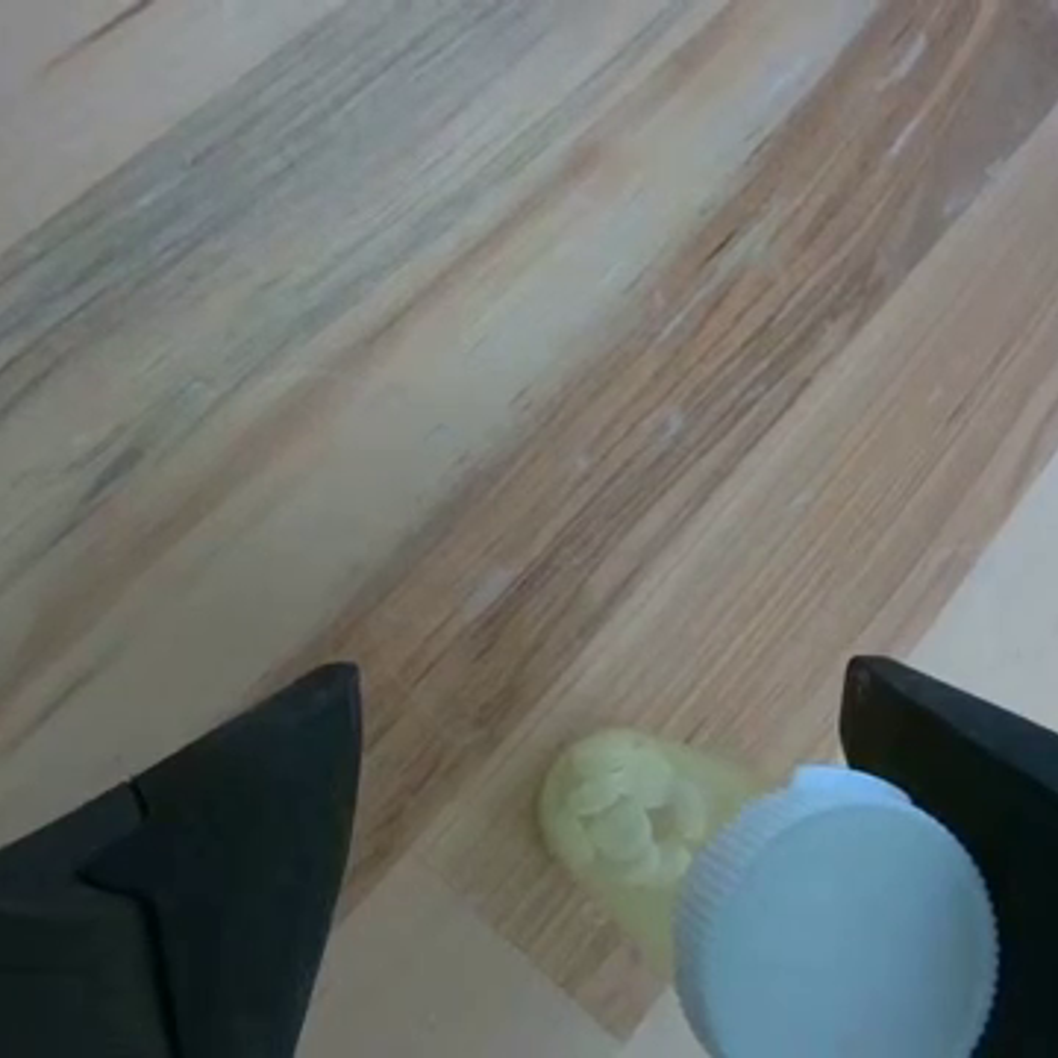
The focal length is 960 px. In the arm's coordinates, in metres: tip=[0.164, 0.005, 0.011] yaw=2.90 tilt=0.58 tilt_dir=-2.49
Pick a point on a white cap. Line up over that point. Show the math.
White cap: at (836, 915)
Where the gripper would land: (523, 691)
Error right in the picture ≈ -0.003 m
Error up in the picture ≈ -0.011 m
Picture right, in the arm's axes = (cos(yaw), sin(yaw)) = (cos(2.90), sin(2.90)) = (-0.971, 0.239)
Picture up, in the arm's axes = (-sin(yaw), cos(yaw)) = (-0.239, -0.971)
Move = error right × picture right + error up × picture up = -0.003 × (-0.971, 0.239) + (-0.011) × (-0.239, -0.971) = (0.006, 0.010) m
Goal = tip + move = (0.164, 0.005) + (0.006, 0.010) = (0.170, 0.015) m
Distance to move = √(0.006² + 0.010²) = 0.012 m
Lined up to begin with (within 0.02 m)? 0.012 < 0.02, so yes
